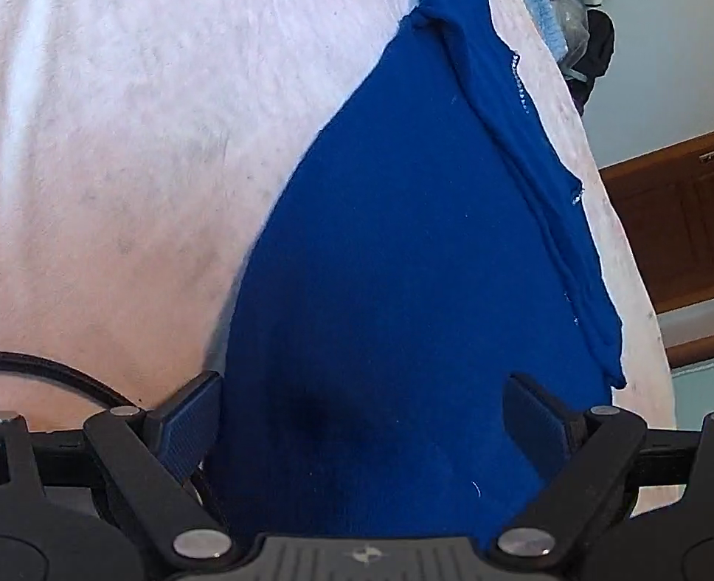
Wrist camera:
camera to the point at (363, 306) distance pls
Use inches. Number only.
8.6
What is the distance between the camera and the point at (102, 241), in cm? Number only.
12.8
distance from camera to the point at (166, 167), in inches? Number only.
5.9
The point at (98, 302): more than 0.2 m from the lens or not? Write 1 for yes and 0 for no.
0
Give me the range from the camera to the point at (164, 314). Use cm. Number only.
14.0
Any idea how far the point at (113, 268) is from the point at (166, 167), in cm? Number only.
3.7
